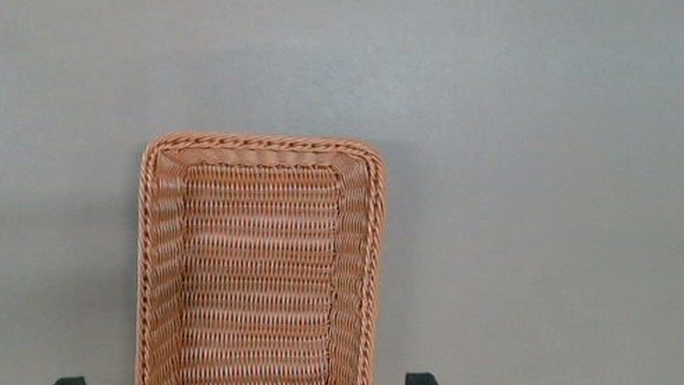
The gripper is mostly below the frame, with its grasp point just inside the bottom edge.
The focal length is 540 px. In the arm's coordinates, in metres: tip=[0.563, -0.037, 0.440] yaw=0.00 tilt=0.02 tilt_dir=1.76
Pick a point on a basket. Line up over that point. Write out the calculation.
Basket: at (262, 224)
Where the gripper would land: (271, 207)
Error right in the image ≈ -0.010 m
Error up in the image ≈ -0.019 m
Image right, in the arm's axes = (cos(yaw), sin(yaw)) = (cos(0.00), sin(0.00)) = (1.000, 0.000)
Image up, in the arm's axes = (-sin(yaw), cos(yaw)) = (0.000, 1.000)
Move = error right × image right + error up × image up = -0.010 × (1.000, 0.000) + (-0.019) × (0.000, 1.000) = (-0.010, -0.019) m
Target = tip + move = (0.563, -0.037) + (-0.010, -0.019) = (0.553, -0.056) m
Distance to move = √((-0.010)² + (-0.019)²) = 0.021 m
Lined up already (within 0.02 m)? 0.021 ≥ 0.02, so no
